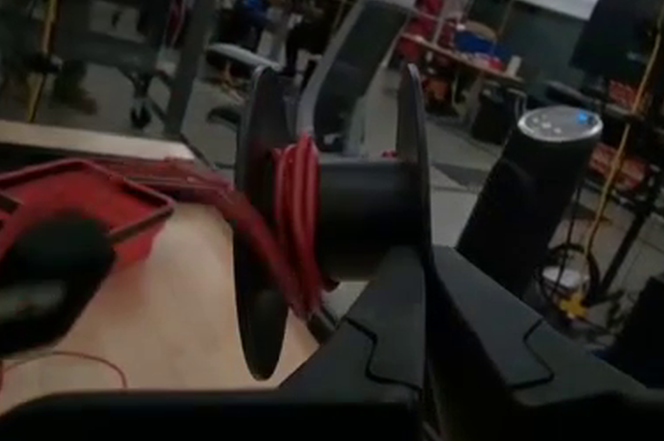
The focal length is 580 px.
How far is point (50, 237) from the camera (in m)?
0.193
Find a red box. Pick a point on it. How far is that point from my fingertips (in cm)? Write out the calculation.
Where the fingertips would meet: pixel (424, 269), depth ≈ 10.9 cm
Red box: pixel (71, 180), depth ≈ 52.7 cm
Ahead = object depth − fingertip depth = 52.7 − 10.9 = 41.8 cm
Right of the fingertips ≈ -28.5 cm
Down from the fingertips ≈ -1.0 cm
Straight-line distance = √(ahead² + right² + down²) = √(41.8² + (-28.5)² + (-1.0)²) = 50.6 cm
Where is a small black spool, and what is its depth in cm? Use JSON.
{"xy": [373, 210], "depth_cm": 11.5}
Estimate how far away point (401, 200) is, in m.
0.115
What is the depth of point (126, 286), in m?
0.470
